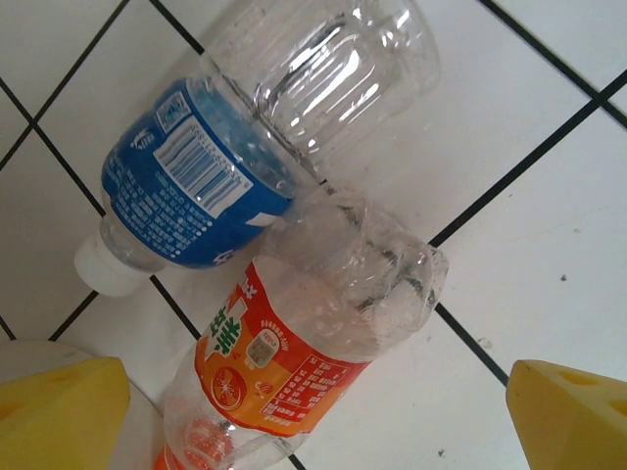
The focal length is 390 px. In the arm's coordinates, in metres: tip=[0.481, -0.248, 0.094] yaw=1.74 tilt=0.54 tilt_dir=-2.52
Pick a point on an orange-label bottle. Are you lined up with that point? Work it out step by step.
Orange-label bottle: at (293, 344)
Going straight down, the gripper lands at: (339, 348)
Gap right in the image ≈ -0.014 m
Gap up in the image ≈ 0.001 m
Image right, in the arm's axes = (cos(yaw), sin(yaw)) = (cos(1.74), sin(1.74)) = (-0.168, 0.986)
Image up, in the arm's axes = (-sin(yaw), cos(yaw)) = (-0.986, -0.168)
Move = gap right * image right + gap up * image up = -0.014 * (-0.168, 0.986) + 0.001 * (-0.986, -0.168) = (0.001, -0.014) m
New position = tip + move = (0.481, -0.248) + (0.001, -0.014) = (0.482, -0.262) m
Distance to move = sqrt(0.001^2 + (-0.014)^2) = 0.014 m
Lined up (within 0.02 m)? 0.014 < 0.02, so yes
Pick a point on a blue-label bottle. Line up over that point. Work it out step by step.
Blue-label bottle: at (197, 176)
Going straight down, the gripper lands at: (339, 348)
Gap right in the image ≈ -0.044 m
Gap up in the image ≈ 0.054 m
Image right, in the arm's axes = (cos(yaw), sin(yaw)) = (cos(1.74), sin(1.74)) = (-0.168, 0.986)
Image up, in the arm's axes = (-sin(yaw), cos(yaw)) = (-0.986, -0.168)
Move = gap right * image right + gap up * image up = -0.044 * (-0.168, 0.986) + 0.054 * (-0.986, -0.168) = (-0.046, -0.052) m
New position = tip + move = (0.481, -0.248) + (-0.046, -0.052) = (0.435, -0.300) m
Distance to move = sqrt((-0.046)^2 + (-0.052)^2) = 0.069 m
Lined up before the move (within 0.02 m)? 0.069 >= 0.02, so no
